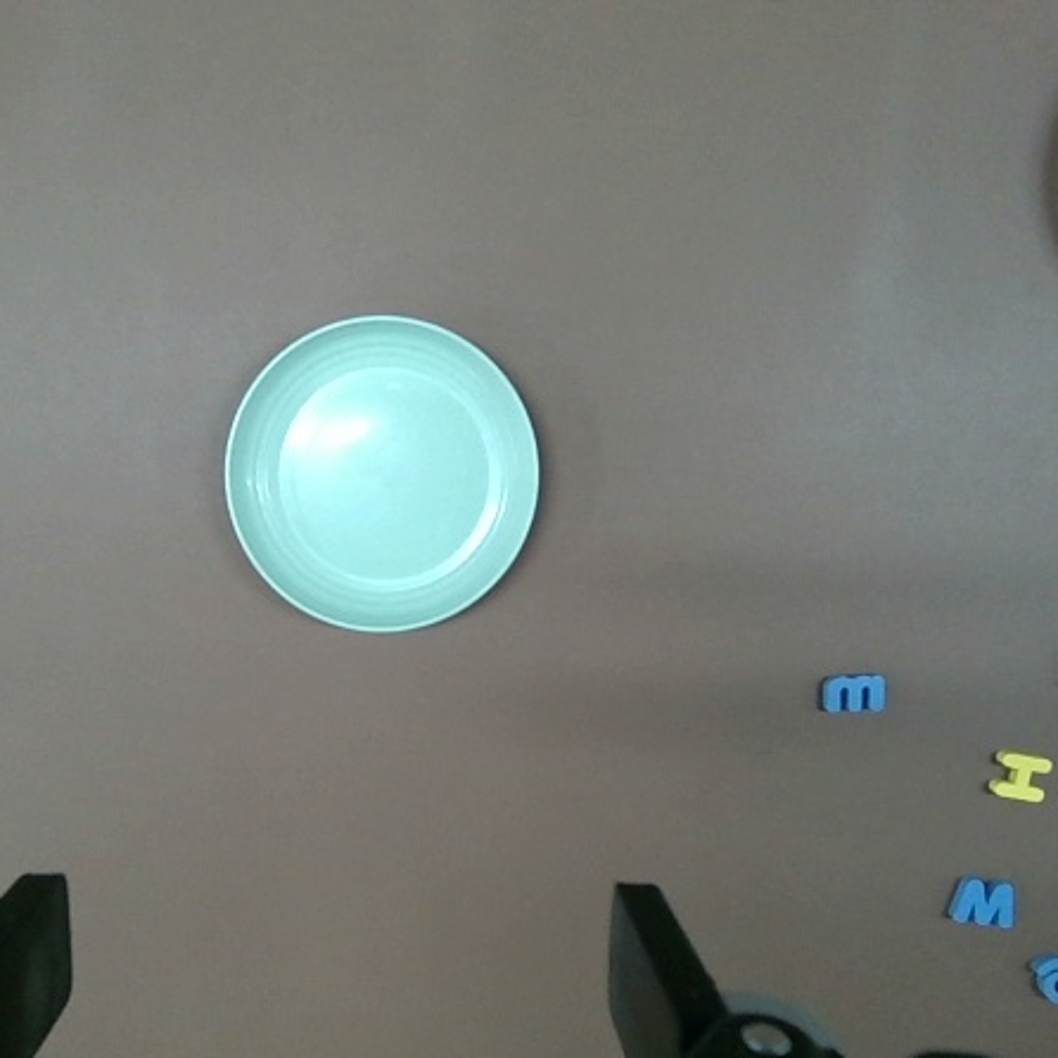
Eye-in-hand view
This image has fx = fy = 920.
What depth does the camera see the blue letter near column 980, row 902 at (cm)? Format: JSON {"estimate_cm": 61.6}
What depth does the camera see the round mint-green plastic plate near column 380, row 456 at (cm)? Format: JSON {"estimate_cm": 60.0}
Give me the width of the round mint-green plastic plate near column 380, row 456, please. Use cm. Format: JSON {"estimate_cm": 19.8}
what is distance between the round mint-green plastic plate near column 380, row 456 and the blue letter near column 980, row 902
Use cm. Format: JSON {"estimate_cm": 50.4}
